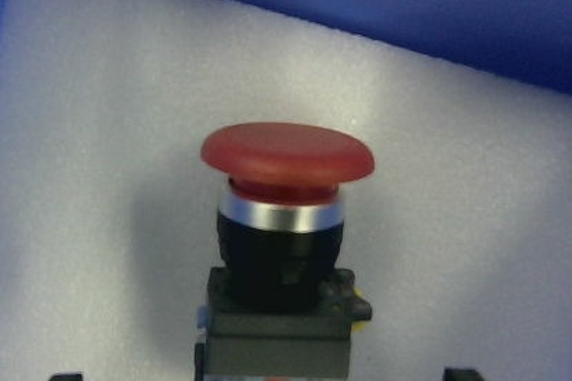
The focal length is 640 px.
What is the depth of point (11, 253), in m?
0.17
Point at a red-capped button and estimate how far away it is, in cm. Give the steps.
Pixel: (272, 160)
Endpoints: (201, 157), (374, 167)
Span in the image = √((374 - 201)² + (167 - 157)²) = 173 px
Physical span ≈ 4.1 cm
Distance from the camera = focal length × physical span / span in the image = 640 × 4.1 / 173 = 15.2 cm
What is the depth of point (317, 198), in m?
0.14
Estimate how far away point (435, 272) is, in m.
0.17
